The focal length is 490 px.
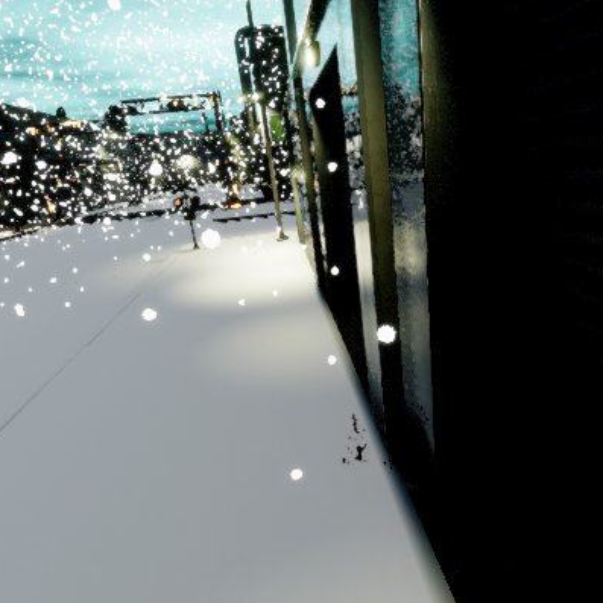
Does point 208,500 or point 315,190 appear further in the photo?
point 315,190

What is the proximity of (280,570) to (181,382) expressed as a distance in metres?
4.50

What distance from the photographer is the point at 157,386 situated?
780 cm

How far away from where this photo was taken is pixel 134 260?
899 inches

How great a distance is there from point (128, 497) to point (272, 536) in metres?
1.77

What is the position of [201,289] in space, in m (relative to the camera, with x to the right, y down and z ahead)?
(-2.77, -0.29, 14.22)

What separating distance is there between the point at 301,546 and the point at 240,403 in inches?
118

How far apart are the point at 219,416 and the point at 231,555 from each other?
102 inches

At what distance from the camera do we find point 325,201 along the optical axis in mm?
11197

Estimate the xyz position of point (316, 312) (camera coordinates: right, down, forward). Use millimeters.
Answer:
(360, 259, 10617)

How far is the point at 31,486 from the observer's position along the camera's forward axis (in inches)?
218

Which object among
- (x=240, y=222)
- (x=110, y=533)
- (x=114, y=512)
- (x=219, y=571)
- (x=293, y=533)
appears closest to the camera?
(x=219, y=571)

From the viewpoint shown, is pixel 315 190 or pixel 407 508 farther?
pixel 315 190

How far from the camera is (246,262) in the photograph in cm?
1764

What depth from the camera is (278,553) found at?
393cm

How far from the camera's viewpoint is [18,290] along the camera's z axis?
18818mm

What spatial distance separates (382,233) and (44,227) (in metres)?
47.0

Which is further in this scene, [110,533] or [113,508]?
[113,508]

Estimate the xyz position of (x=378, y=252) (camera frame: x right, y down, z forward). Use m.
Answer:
(0.72, -0.44, 4.48)

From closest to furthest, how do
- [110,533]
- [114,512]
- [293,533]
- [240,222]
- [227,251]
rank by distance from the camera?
[293,533]
[110,533]
[114,512]
[227,251]
[240,222]

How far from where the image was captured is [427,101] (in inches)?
125

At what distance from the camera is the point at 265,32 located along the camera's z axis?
51210 millimetres

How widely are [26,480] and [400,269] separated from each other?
15.6 feet
